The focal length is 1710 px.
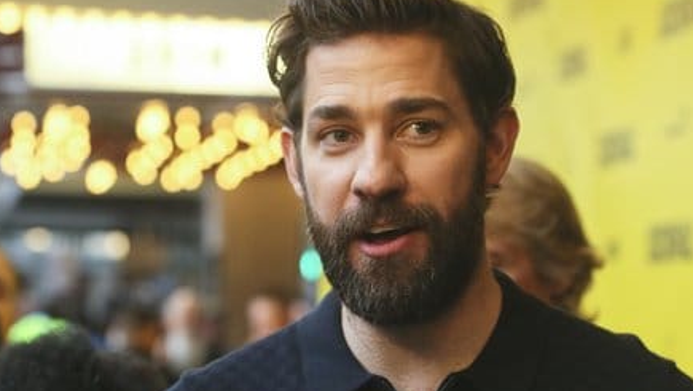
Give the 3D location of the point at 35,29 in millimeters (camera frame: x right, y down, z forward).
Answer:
(-1945, -1037, 10723)

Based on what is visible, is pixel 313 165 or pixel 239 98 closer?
pixel 313 165

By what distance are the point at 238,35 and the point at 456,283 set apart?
338 inches

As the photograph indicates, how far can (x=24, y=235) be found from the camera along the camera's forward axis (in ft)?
149

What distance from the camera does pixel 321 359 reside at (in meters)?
2.60

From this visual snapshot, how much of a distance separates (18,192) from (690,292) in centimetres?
2972

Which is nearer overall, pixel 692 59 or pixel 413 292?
pixel 413 292

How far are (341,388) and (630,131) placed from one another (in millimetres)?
2696

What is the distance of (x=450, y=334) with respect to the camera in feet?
8.46

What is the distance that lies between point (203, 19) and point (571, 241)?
23.0 ft

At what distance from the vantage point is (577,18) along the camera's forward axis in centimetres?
553

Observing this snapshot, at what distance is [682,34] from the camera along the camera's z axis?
15.4ft

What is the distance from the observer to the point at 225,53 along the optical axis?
10.9 meters

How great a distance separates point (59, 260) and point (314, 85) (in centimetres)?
1640

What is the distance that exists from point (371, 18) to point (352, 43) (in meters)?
0.05

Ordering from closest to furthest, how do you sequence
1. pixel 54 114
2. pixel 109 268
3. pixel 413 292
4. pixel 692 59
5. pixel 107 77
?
pixel 413 292 → pixel 692 59 → pixel 107 77 → pixel 54 114 → pixel 109 268

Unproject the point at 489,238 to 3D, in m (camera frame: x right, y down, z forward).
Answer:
(0.32, 0.10, 3.81)

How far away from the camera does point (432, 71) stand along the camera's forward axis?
2596mm

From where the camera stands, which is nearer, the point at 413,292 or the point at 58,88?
the point at 413,292

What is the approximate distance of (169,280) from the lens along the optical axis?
3245cm

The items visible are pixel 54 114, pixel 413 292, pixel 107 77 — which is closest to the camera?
pixel 413 292

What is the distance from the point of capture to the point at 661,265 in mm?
4795

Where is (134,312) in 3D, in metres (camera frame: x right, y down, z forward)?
(-1.58, 0.87, 12.75)
